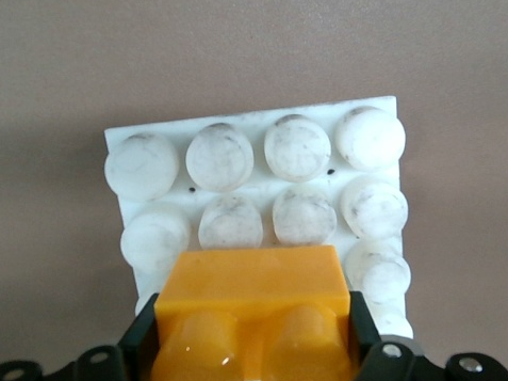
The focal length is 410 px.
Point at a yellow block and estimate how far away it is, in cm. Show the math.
Pixel: (244, 314)
Endpoints: (158, 324), (347, 324)
Apparent size = 347 - 158 = 189 px
True size: about 5.9 cm
Distance = focal length * true size / apparent size = 410 * 5.9 / 189 = 12.8 cm
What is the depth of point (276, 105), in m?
0.186
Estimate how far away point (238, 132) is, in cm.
17.3
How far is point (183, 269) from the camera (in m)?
0.147
